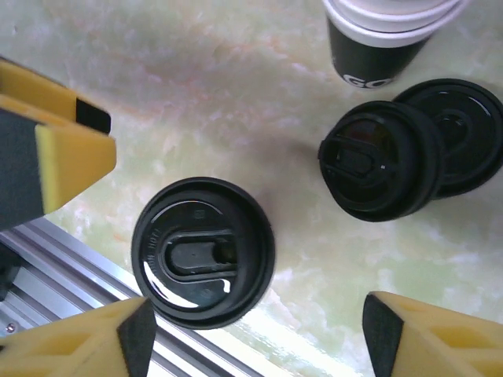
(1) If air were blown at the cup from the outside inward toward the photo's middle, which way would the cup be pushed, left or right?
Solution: left
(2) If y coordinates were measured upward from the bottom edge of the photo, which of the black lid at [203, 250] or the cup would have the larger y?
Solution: the cup
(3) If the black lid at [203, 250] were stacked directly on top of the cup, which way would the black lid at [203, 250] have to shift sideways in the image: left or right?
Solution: right
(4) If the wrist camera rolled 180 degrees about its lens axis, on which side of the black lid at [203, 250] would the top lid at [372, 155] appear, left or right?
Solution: left
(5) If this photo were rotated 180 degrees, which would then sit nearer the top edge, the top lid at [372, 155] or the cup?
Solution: the top lid
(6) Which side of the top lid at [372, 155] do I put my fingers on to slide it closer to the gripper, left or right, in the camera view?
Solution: right
